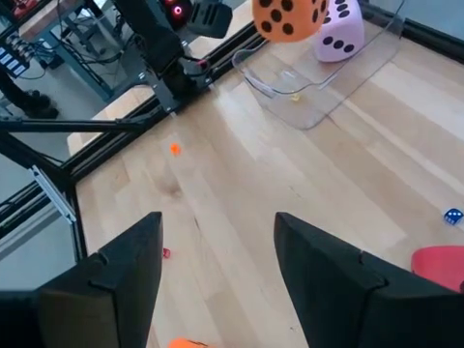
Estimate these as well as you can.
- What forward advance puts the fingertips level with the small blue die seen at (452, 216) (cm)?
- 23.6 cm
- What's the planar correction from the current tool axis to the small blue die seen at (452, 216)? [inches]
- 11.9 in right; 4.9 in down
